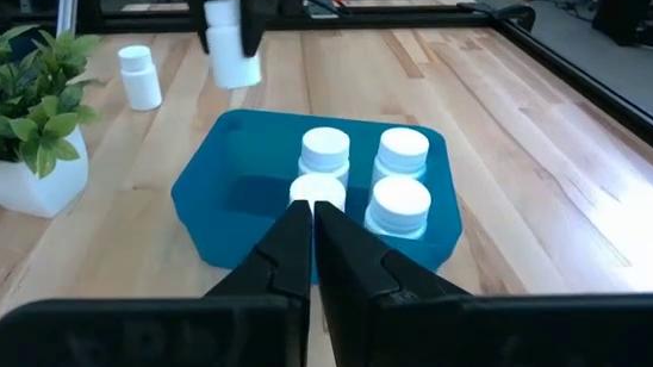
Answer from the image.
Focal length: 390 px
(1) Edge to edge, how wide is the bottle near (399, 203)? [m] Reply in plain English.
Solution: The breadth of the bottle near (399, 203) is about 0.033 m.
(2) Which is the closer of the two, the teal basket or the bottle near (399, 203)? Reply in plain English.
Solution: When the teal basket and the bottle near (399, 203) are compared by distance to the camera, the closer is the bottle.
